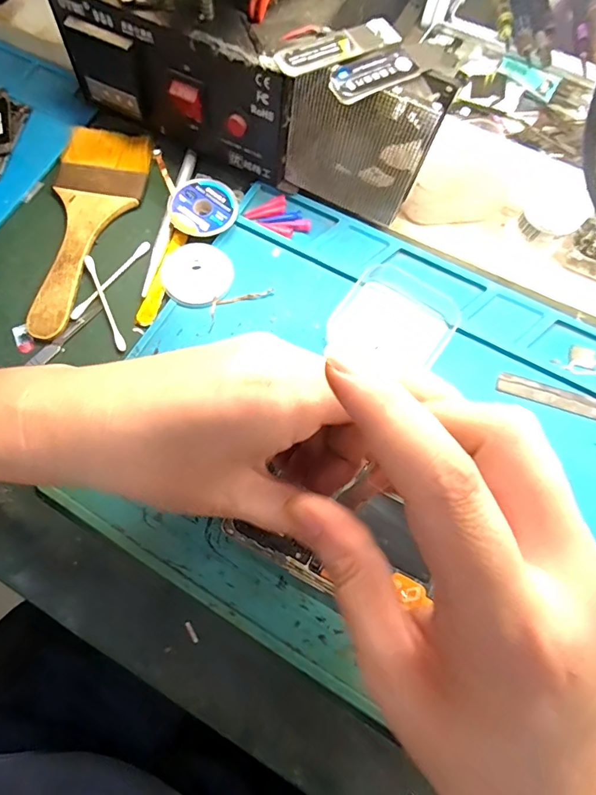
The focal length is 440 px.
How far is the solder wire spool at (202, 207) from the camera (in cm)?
29.7
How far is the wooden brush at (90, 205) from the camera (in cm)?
29.9
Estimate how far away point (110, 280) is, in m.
0.288
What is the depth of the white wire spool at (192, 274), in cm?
28.4
